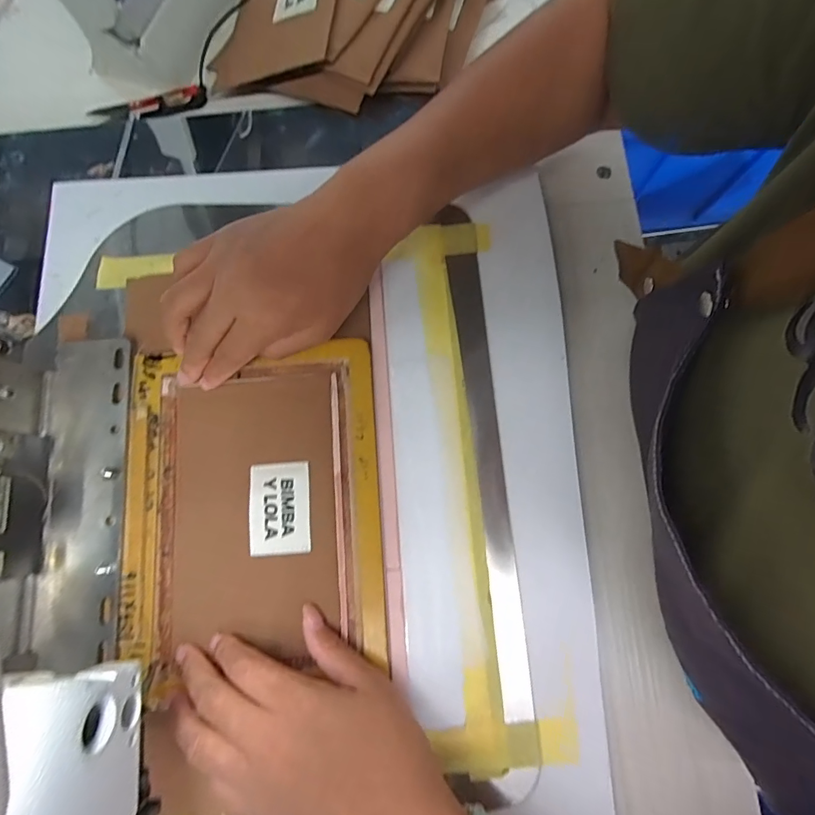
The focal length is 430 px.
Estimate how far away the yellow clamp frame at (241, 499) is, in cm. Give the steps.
Edge pixels: (163, 355), (163, 709)
Real size across the line of sight ≈ 23.6 cm
Size in pixels = 709 - 355 = 354 px
Depth = focal length · real size / size in pixels = 430 · 23.6 / 354 = 28.7 cm
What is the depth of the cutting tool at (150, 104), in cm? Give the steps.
Edge pixels: (91, 116), (206, 89)
Real size across the line of sight ≈ 10.5 cm
Size in pixels = √((206 - 91)² + (116 - 89)²) = 118 px
Depth = focal length · real size / size in pixels = 430 · 10.5 / 118 = 38.3 cm
